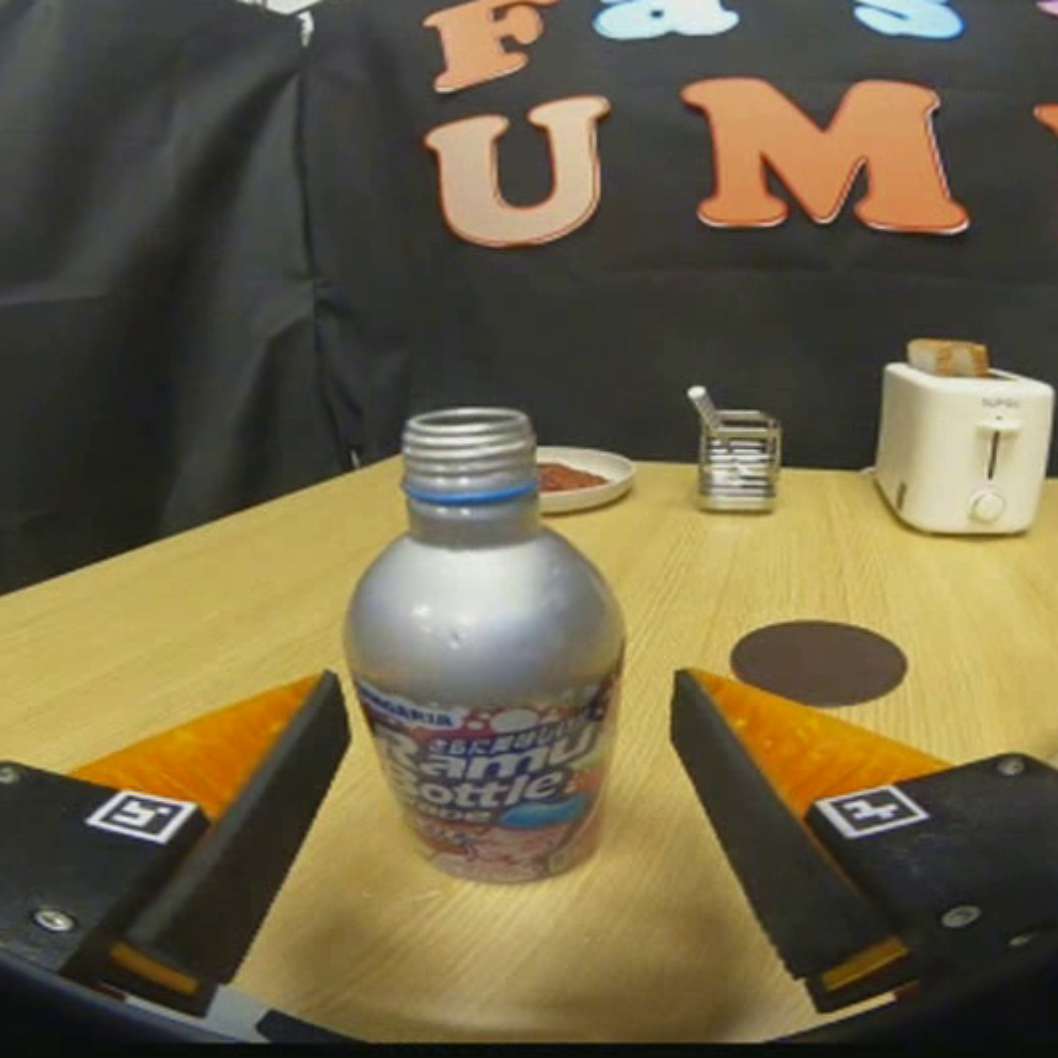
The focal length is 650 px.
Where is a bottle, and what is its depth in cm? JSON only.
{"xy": [482, 655], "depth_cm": 14.2}
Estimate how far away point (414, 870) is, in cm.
19.4
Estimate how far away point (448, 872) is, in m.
0.19
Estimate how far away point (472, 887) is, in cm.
18.3
